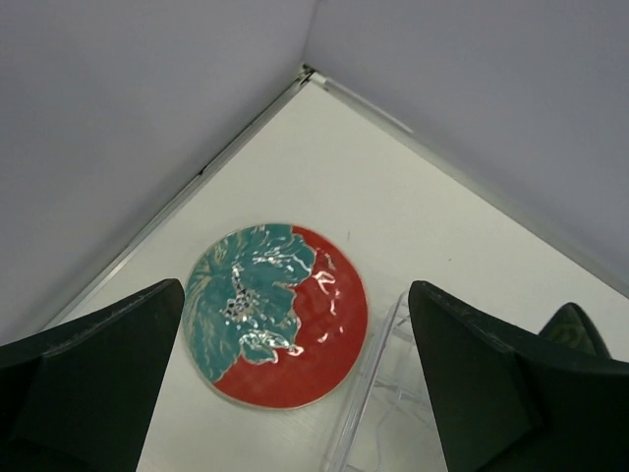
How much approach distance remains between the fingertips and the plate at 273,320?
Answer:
roughly 13.1 cm
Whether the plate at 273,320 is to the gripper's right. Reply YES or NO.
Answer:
NO
